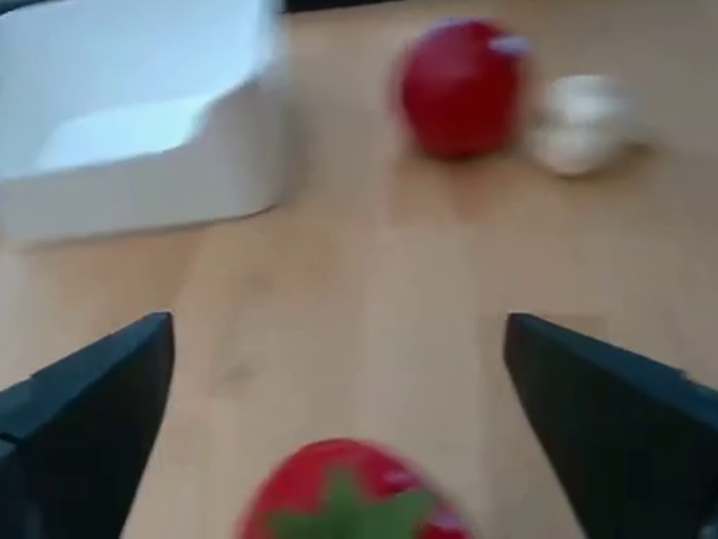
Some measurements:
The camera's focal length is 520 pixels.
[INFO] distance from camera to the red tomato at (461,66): 252 millimetres
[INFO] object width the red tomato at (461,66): 59 millimetres
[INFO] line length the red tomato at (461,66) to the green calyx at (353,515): 210 millimetres
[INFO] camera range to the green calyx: 124 millimetres
